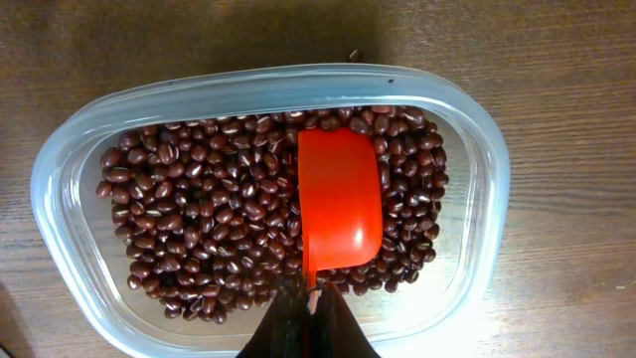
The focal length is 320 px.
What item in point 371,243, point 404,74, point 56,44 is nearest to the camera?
point 404,74

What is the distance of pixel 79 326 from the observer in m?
0.226

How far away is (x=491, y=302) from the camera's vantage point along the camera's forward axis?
23.1cm

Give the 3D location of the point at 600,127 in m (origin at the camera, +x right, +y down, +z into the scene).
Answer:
(0.160, -0.028, 0.179)

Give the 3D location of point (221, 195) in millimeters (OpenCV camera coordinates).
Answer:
(-38, 7, 131)

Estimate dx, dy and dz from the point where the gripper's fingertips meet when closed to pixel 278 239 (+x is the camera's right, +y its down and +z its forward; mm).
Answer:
(-16, -8, 47)

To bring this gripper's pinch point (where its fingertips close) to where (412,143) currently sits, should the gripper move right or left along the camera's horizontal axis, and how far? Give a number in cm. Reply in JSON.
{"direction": "right", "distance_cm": 3.9}

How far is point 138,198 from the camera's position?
0.125 metres

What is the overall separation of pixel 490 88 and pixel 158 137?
0.530 feet

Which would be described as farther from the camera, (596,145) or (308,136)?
(596,145)

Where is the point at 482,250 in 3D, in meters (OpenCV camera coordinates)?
(0.063, 0.027, 0.121)

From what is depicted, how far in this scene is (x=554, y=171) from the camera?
0.190 meters

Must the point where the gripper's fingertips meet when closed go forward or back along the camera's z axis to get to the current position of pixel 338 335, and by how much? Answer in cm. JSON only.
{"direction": "back", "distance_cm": 3.4}

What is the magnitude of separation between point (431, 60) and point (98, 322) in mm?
188

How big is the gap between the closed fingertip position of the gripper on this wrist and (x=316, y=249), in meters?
0.021

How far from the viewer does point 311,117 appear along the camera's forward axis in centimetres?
12.2

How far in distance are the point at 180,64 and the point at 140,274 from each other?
0.100 m

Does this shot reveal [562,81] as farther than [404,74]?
Yes

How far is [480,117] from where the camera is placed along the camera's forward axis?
0.097 m

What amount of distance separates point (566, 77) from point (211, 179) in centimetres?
18.6

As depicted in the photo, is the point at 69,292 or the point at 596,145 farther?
the point at 69,292

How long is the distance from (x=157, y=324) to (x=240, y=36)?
0.456ft

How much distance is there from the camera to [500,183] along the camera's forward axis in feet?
0.349

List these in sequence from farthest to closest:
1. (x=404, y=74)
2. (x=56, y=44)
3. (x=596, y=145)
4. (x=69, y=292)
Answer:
(x=69, y=292) → (x=596, y=145) → (x=56, y=44) → (x=404, y=74)

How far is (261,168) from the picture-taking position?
0.130 meters

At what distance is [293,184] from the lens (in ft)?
0.436

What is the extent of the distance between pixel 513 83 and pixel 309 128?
0.119 meters
